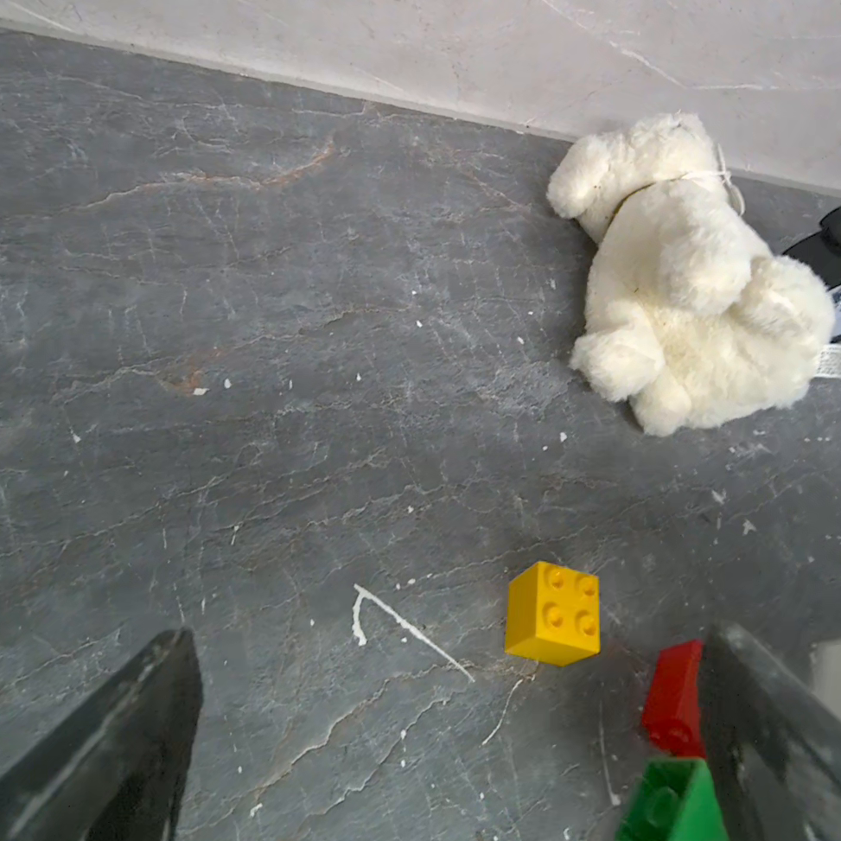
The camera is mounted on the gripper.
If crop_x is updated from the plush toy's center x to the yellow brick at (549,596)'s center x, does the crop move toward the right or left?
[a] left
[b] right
a
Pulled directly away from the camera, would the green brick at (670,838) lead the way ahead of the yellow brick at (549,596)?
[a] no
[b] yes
a
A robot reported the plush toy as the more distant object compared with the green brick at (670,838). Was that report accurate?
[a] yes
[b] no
a
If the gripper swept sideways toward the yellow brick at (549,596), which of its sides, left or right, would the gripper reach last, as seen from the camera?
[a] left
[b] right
b
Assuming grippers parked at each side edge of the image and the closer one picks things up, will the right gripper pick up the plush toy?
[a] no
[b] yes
b
